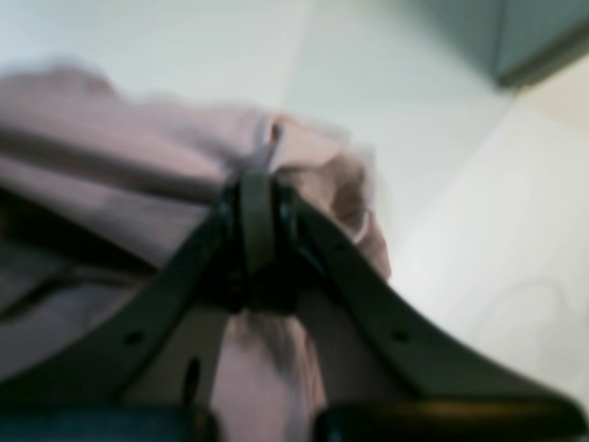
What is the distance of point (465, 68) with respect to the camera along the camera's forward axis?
278 millimetres

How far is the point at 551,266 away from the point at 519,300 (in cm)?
4.0

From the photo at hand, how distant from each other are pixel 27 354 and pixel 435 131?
11.41 inches

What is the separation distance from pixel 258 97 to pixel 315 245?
0.169 metres

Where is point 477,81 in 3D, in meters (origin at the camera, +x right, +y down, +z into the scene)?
(0.145, -0.111, 0.279)

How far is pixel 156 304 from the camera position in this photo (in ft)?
0.213

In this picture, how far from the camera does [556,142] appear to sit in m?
0.289

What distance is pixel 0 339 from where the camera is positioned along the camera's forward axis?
0.496 feet

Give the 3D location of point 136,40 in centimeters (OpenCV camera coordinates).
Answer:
(-10.2, -11.7, 20.9)

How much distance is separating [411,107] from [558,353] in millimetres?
209

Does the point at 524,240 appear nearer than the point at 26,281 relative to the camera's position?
No

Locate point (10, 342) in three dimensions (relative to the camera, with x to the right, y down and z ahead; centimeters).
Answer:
(-13.8, 5.9, 15.2)

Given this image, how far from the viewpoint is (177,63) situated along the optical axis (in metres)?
0.214

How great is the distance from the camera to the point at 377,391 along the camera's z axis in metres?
0.059

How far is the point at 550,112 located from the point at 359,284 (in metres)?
0.314

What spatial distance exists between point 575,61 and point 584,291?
0.167 meters

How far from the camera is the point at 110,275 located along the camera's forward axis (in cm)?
16.7

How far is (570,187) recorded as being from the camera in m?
0.285

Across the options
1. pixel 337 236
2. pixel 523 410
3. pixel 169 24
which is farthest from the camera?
pixel 169 24

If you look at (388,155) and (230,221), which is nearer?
(230,221)

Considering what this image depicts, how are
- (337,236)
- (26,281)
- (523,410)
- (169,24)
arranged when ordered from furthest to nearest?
(169,24)
(26,281)
(337,236)
(523,410)

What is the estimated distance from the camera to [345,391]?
0.239 feet
